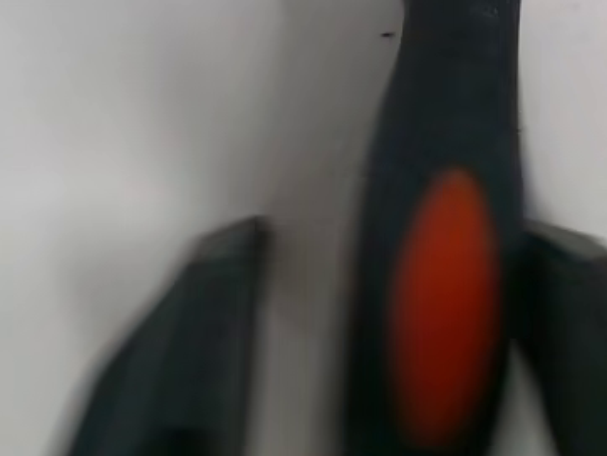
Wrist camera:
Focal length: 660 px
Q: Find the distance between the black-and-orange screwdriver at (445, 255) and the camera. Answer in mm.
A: 86
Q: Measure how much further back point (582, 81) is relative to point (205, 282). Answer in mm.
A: 20
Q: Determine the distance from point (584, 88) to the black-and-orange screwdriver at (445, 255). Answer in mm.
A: 41
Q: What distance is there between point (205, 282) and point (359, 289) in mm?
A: 20
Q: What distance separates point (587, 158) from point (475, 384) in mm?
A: 42
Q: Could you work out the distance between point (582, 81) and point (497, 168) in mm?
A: 28
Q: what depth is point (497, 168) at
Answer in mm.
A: 90
